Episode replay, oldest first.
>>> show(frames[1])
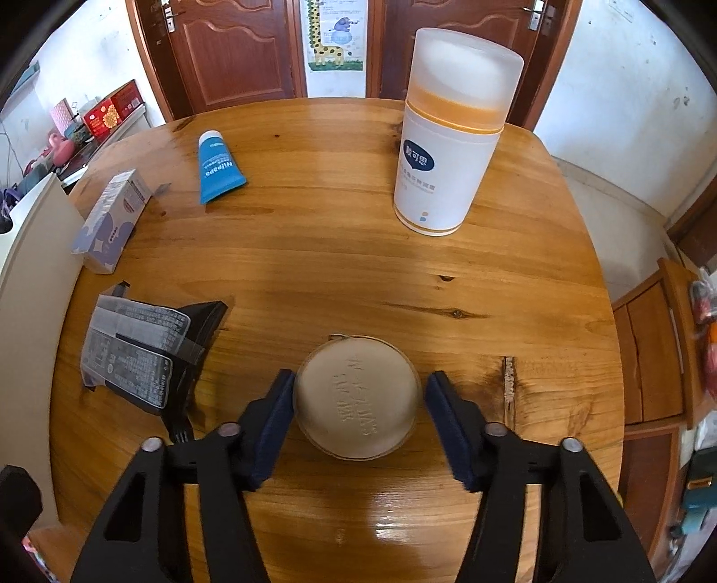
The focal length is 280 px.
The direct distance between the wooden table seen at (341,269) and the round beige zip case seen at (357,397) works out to 0.071 m.
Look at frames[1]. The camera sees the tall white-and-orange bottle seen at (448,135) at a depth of 0.094 m.
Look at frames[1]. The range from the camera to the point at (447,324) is 0.135 m.
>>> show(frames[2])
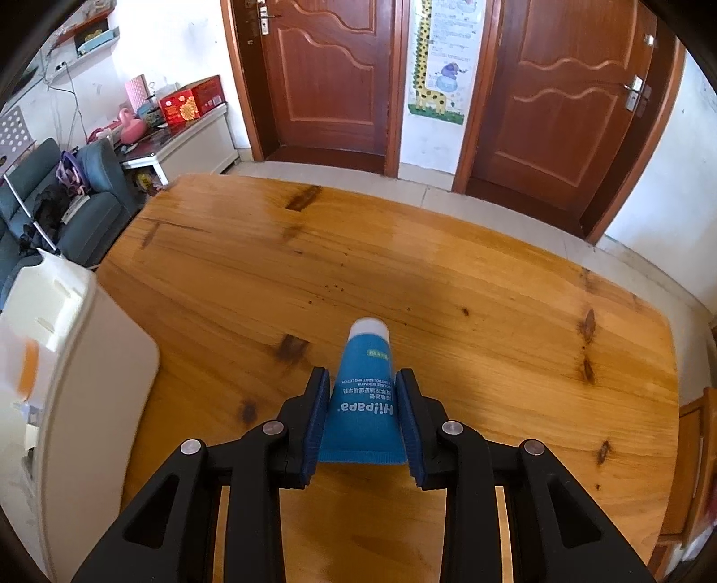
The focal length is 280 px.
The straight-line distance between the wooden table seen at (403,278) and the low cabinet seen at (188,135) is 1.480 m.
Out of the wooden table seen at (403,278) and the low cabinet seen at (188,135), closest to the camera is the wooden table.
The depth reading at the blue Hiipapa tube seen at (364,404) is 0.100 m.
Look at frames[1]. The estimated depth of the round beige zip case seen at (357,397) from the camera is 0.104 m.
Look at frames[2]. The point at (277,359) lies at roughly 0.162 m from the camera.
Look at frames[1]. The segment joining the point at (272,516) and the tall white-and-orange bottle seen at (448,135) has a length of 0.186 m.
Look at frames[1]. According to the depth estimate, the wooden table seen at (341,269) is 0.147 m from the camera.
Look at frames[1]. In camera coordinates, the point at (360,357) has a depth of 0.112 m.
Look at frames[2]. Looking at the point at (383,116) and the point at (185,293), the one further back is the point at (383,116).
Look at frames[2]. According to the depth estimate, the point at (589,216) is 1.101 m from the camera.
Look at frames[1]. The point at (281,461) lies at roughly 0.108 m from the camera.
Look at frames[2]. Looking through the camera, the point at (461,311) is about 0.177 m away.
